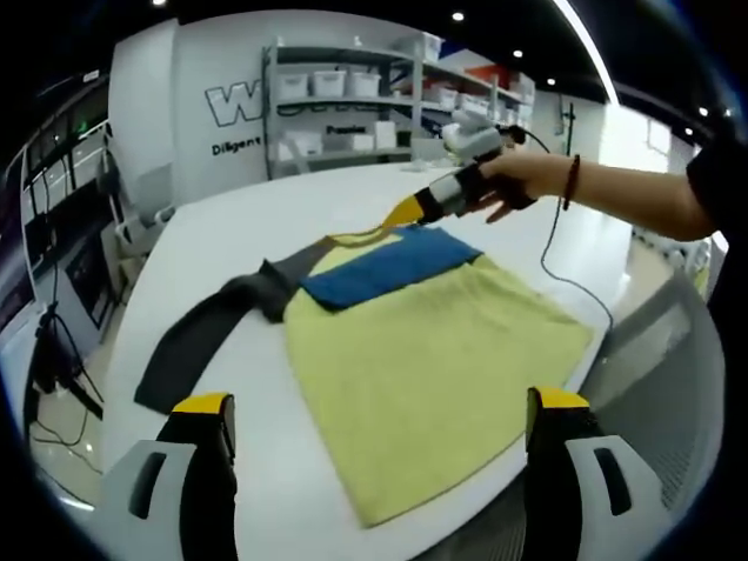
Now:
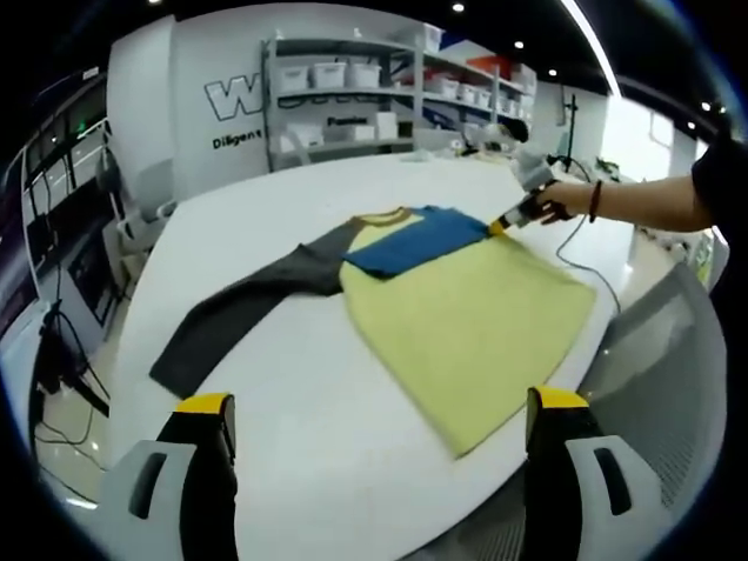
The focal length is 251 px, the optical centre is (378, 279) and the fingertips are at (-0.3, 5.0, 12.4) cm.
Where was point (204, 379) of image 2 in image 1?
[190, 388]
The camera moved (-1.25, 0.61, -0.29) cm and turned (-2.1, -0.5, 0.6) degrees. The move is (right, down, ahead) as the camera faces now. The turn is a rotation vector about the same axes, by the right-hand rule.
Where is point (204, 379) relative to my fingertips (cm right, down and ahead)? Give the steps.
Match in image 1: (190, 388)
Lens distortion: too large to triangulate
Depth by eye: about 20.6 cm
Right of the camera: about -18.9 cm
Down from the camera: about 10.8 cm
Offset = (right, down, depth) - fingertips = (-18.9, 10.8, 20.6) - (-0.3, 5.0, 12.4) = (-18.6, 5.8, 8.2) cm
Would closing now pinch that exact spot? no
